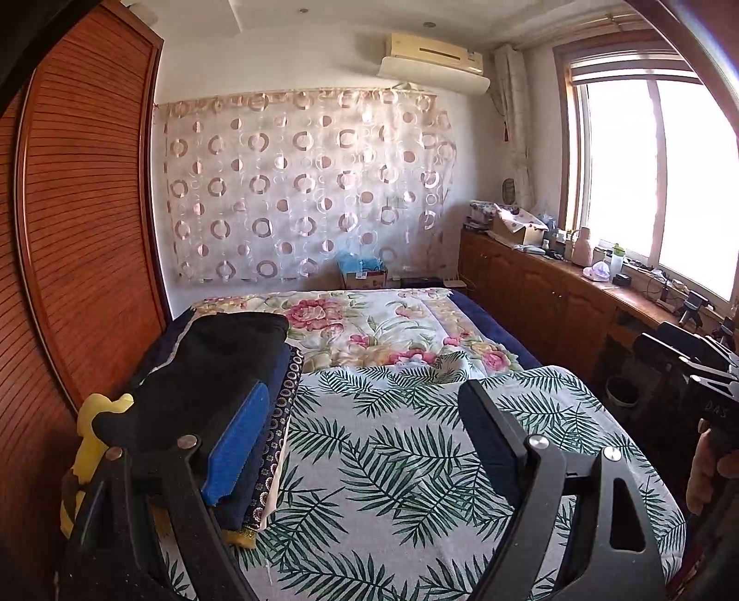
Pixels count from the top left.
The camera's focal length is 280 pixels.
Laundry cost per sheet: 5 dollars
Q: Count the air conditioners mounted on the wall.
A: One air conditioner
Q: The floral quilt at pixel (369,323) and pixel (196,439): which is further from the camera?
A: The floral quilt at pixel (369,323), by depth.
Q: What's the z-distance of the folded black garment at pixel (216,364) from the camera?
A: Roughly 28.1 cm from the viewpoint.
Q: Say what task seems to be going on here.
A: Someone seems to be using hand-held grippers to fold or tidy the bedding on a bed.
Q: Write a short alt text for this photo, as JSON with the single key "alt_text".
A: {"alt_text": "A bedroom seen past black gripper jaws, with patterned bedding, wooden cabinets and a bright window."}
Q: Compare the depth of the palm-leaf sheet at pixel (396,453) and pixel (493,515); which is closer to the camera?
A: Pixel (493,515) sits closer.
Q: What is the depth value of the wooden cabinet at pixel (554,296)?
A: Close to 126.8 cm.
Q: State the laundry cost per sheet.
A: The laundry cost is 5 dollars per sheet.
